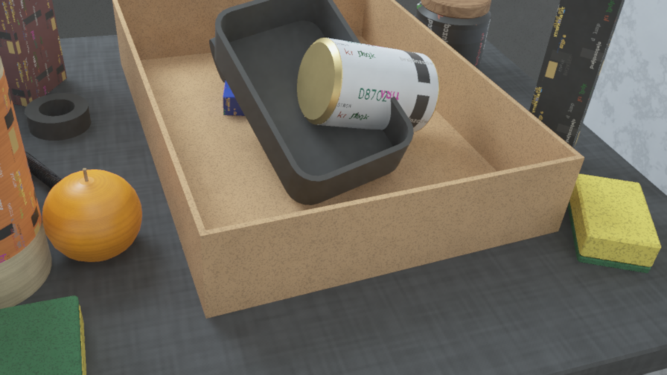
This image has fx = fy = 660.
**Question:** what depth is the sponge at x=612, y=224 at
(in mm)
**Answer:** 521

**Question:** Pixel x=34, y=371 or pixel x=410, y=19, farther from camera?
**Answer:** pixel x=410, y=19

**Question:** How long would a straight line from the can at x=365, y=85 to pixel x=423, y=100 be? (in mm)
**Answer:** 63

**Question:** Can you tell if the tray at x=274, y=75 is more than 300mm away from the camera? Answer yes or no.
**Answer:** yes

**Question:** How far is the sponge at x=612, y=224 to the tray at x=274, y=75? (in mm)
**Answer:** 316

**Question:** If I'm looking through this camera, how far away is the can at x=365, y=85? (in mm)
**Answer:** 548

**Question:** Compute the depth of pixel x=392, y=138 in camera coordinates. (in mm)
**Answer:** 588

